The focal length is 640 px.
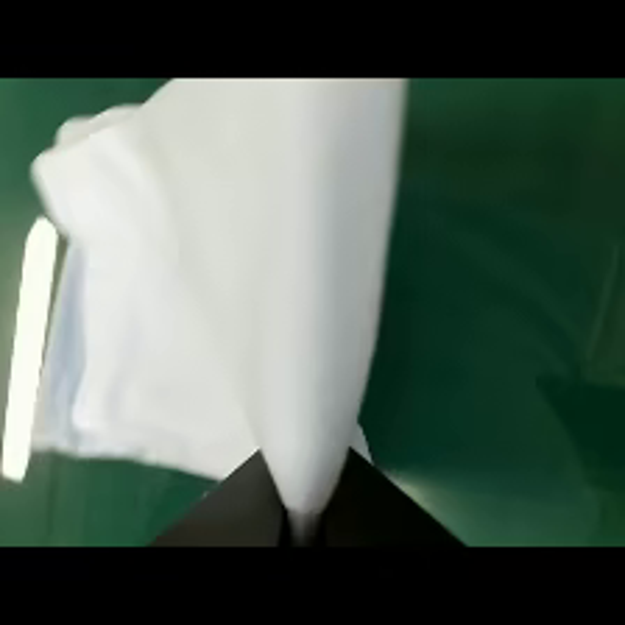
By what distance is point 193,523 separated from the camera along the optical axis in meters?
0.113

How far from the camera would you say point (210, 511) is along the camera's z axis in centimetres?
11.7

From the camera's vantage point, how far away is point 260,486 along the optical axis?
0.129 m

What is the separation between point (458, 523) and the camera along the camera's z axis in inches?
10.54

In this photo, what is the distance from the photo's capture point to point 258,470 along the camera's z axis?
137 millimetres

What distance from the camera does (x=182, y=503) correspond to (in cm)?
30.7

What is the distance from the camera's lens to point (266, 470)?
0.138 meters

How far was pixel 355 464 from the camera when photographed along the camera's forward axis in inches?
5.60

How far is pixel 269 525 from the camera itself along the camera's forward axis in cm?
11.6
